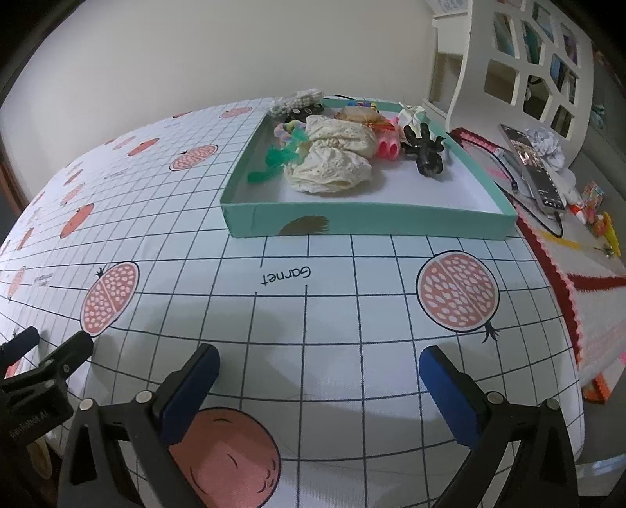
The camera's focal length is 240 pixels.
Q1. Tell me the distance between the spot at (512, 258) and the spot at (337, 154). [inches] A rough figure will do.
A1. ~7 in

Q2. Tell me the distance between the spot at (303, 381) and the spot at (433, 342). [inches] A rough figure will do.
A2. ~3 in

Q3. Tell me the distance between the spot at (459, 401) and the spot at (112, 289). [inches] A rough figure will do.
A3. ~9 in

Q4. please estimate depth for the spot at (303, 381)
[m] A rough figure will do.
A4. Maybe 0.11 m.

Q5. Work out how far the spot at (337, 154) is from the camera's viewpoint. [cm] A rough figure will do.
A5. It's 17 cm away.

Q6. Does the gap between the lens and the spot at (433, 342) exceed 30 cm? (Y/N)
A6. N.

